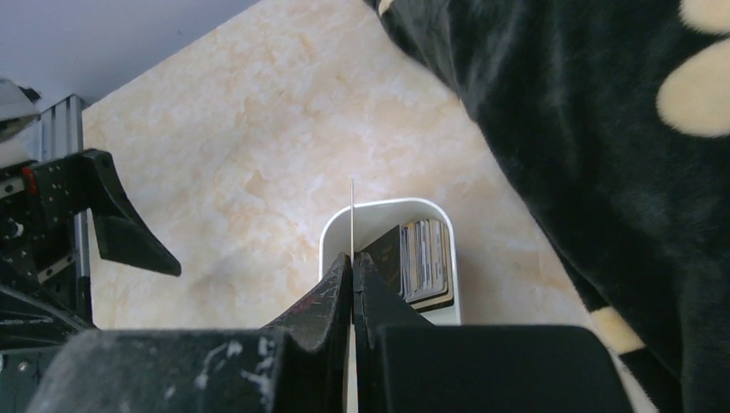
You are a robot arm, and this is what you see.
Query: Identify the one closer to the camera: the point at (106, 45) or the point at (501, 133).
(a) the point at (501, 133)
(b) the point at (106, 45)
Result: a
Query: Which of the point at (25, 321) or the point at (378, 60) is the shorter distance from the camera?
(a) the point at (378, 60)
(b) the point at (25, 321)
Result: b
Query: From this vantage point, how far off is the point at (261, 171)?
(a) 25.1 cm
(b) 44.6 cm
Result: b
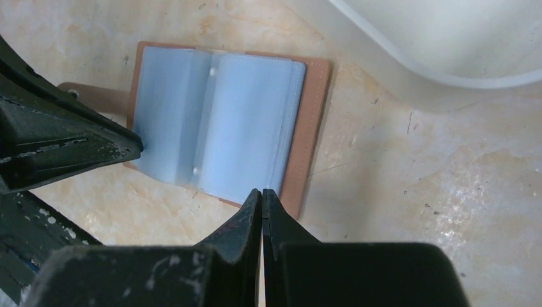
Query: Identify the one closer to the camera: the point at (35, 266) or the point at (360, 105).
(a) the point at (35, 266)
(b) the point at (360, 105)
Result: b
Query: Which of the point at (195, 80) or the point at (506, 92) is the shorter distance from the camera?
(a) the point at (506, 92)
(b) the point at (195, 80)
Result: a
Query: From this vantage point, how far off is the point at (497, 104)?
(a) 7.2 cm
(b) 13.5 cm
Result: b
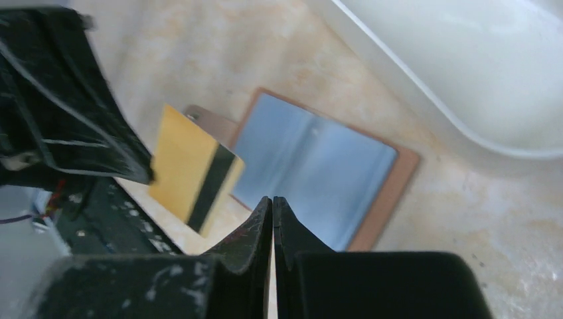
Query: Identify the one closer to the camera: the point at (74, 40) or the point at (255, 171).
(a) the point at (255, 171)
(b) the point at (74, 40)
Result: b
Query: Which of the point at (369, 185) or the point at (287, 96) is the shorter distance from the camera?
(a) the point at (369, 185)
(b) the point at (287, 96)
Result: a
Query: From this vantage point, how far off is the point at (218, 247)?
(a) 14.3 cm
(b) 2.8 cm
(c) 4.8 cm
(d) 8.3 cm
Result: d
